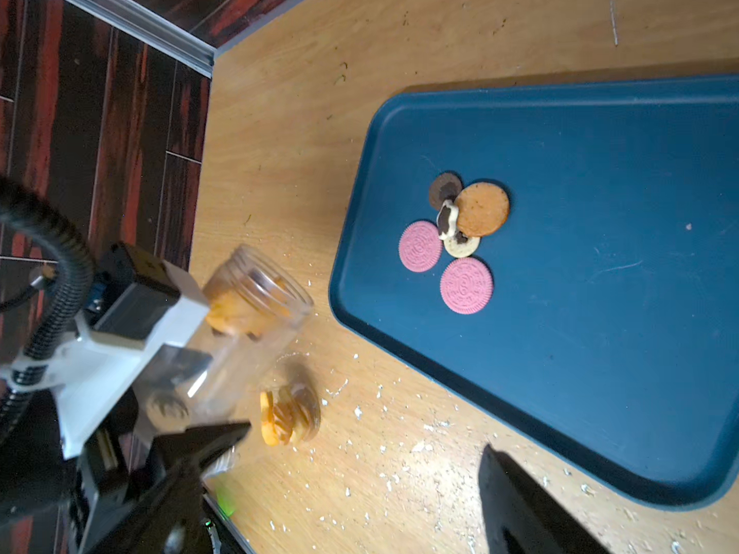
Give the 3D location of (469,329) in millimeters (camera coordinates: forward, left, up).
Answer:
(287, -79, -39)

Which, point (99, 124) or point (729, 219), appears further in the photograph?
point (99, 124)

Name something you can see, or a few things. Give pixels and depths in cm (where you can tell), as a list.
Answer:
- blue tray (638, 344): 22.3 cm
- jar (263, 318)
- tabletop (423, 25): 33.8 cm

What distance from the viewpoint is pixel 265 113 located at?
0.507 metres

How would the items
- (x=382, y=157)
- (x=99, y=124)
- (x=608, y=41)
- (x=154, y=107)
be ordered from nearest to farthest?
(x=608, y=41) < (x=382, y=157) < (x=99, y=124) < (x=154, y=107)

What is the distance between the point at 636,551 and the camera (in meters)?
0.219

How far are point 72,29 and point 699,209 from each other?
82.7 cm

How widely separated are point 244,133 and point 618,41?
477 millimetres

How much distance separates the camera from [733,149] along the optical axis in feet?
0.674

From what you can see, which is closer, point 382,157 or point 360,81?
point 382,157

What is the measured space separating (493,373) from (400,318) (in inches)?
3.58

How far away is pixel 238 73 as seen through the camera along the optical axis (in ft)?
1.865

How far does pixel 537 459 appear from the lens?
254 mm

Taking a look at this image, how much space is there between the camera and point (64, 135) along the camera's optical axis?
53.5 centimetres

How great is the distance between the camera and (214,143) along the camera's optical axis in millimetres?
609

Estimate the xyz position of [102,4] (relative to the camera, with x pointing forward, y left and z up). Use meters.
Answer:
(0.541, 0.454, 0.430)

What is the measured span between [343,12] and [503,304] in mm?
370

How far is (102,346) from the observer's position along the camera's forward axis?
14.4cm
